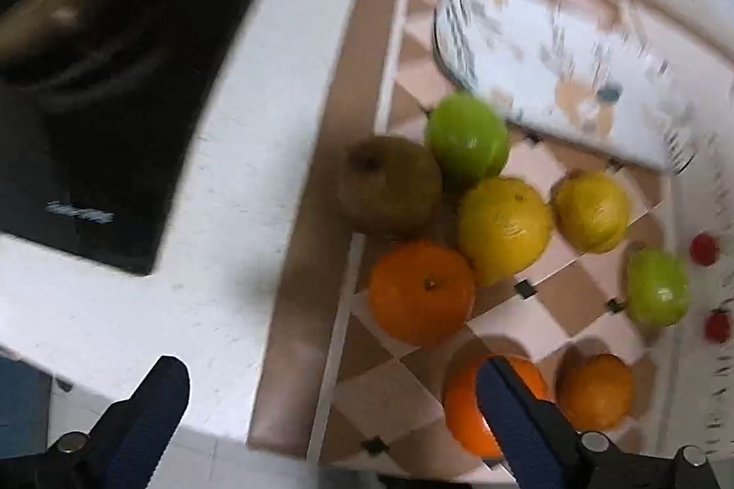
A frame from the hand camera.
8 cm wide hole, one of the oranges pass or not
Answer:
yes
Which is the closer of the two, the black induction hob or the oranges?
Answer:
oranges
